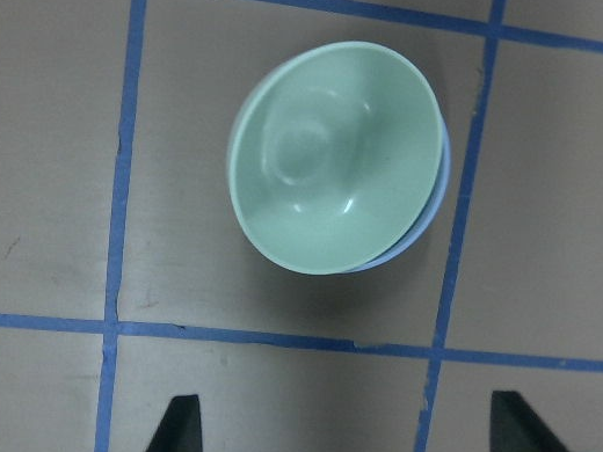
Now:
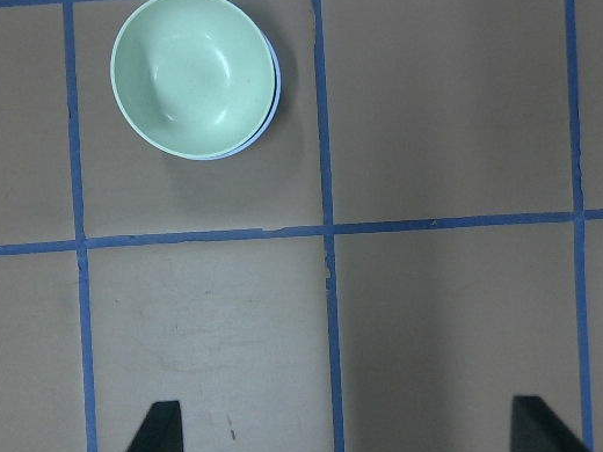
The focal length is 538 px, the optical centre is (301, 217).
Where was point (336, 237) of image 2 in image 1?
[444, 363]
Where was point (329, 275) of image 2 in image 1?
[426, 407]
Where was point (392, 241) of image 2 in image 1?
[508, 379]
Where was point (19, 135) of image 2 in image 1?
[40, 164]
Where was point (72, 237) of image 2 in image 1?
[100, 316]
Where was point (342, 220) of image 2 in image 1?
[456, 345]
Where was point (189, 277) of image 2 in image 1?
[250, 388]
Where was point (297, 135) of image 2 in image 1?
[424, 231]
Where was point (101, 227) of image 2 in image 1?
[141, 310]
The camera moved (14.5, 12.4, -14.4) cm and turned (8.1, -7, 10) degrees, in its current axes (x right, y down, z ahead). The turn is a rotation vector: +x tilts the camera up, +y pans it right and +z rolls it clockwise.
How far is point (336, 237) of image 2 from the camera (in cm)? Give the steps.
Match in image 1: (444, 363)
Lens distortion: small
Without the rotation = (444, 363) rotated by (-8.1, 7, -10) degrees = (559, 421)
Shift in x = 559 - 336 = 223 px
Pixels from centre = 559 - 301 = 258 px
Depth = (focal length · move right - pixels from centre · move ahead) / shift = (538 · 14.5 - 258 · (-14.4)) / 223 = (7801 - (-3715.2)) / 223 = 11516.2 / 223 = 51.6 cm
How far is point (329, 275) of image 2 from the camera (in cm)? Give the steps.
Match in image 1: (426, 407)
Lens distortion: small
Without the rotation = (426, 407) rotated by (-8.1, 7, -10) degrees = (550, 474)
Shift in x = 550 - 329 = 221 px
Pixels from centre = 550 - 301 = 249 px
Depth = (focal length · move right - pixels from centre · move ahead) / shift = (538 · 14.5 - 249 · (-14.4)) / 221 = (7801 - (-3585.6)) / 221 = 11386.6 / 221 = 51.5 cm
